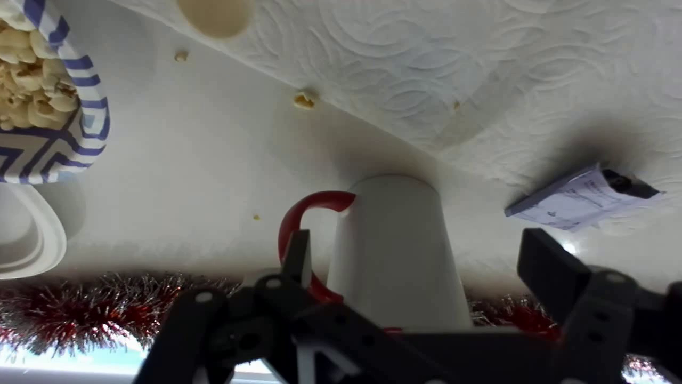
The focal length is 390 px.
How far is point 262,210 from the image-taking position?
29.3cm

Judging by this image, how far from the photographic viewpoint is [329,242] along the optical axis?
31.8cm

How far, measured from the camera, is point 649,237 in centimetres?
29.6

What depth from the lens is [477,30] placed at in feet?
0.60

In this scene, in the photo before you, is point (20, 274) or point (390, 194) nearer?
point (390, 194)

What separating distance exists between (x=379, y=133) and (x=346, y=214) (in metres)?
0.05

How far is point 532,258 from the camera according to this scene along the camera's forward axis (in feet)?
0.49

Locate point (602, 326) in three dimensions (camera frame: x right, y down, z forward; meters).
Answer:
(0.058, 0.030, 0.088)

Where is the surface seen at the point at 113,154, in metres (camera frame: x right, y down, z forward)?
(-0.152, -0.026, 0.258)

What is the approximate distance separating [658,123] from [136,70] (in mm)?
289

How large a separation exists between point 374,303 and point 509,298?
9.25 inches

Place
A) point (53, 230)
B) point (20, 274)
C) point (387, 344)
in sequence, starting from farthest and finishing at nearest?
point (20, 274), point (53, 230), point (387, 344)

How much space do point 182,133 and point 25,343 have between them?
0.31 meters

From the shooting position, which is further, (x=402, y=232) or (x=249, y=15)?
(x=402, y=232)

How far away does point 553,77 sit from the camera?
199 millimetres

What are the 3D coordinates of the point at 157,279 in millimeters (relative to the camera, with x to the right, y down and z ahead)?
(-176, 80, 368)

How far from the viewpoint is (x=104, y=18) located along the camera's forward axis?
19.1 centimetres

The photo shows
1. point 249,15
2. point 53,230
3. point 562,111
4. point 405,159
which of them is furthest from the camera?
point 53,230

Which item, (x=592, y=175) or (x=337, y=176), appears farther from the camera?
(x=337, y=176)

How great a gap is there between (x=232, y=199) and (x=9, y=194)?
16.5 centimetres

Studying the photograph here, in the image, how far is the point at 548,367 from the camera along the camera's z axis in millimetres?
75

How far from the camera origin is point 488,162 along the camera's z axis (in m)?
0.24

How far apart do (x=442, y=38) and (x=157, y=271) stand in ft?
1.03
